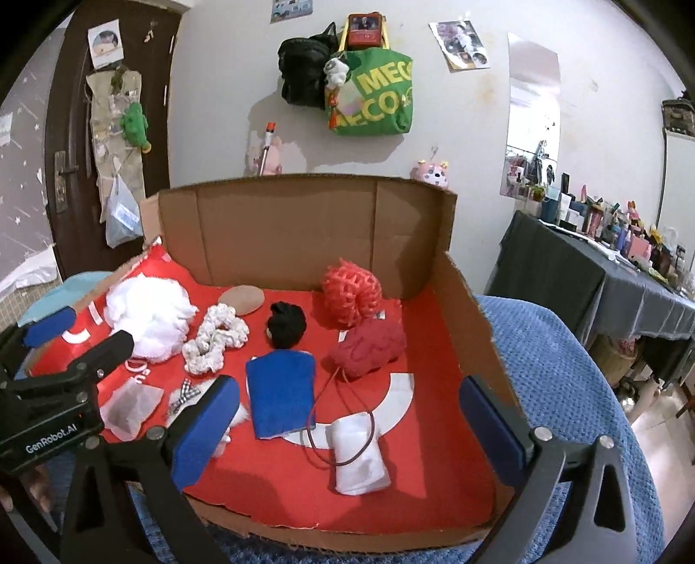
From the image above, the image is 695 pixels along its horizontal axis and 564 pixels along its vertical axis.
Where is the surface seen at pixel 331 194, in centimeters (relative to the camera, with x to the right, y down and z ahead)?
(-1.7, -10.9, 25.7)

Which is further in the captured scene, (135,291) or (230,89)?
(230,89)

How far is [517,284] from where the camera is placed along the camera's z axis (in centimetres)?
97.6

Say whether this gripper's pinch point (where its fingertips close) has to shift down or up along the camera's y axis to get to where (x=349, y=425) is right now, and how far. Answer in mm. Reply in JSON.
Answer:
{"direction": "down", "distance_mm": 40}

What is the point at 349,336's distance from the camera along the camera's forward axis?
0.21 metres

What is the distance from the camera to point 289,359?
204 mm

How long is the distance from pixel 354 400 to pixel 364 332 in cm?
5.5

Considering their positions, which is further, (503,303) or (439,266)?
(503,303)

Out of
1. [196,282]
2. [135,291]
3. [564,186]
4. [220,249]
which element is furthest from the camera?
[564,186]

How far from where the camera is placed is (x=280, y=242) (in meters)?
0.29

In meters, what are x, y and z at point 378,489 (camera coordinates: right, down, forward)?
(0.017, 0.107, 0.123)

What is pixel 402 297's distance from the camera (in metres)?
0.31

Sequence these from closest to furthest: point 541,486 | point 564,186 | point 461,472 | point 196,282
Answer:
point 541,486, point 461,472, point 196,282, point 564,186

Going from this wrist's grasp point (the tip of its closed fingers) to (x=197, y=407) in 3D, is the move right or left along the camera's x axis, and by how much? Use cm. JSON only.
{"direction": "left", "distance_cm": 5.4}

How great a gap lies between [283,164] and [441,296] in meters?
1.11

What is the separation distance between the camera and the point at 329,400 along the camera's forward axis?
0.19 meters

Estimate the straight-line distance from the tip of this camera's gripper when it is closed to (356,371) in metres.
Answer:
0.07

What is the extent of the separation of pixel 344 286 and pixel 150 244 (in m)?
0.26

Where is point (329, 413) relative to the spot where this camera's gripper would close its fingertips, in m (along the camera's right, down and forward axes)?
(-0.014, 0.044, 0.048)

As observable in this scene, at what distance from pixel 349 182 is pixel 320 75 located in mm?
860

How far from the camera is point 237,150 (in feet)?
3.50

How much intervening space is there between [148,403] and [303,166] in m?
1.15

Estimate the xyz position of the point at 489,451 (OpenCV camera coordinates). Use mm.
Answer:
(50, 53, 74)

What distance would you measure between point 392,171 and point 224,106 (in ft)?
2.95

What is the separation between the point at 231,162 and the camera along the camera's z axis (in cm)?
110.1

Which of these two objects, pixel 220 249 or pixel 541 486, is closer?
pixel 541 486

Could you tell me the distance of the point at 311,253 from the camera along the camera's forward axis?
0.29 meters
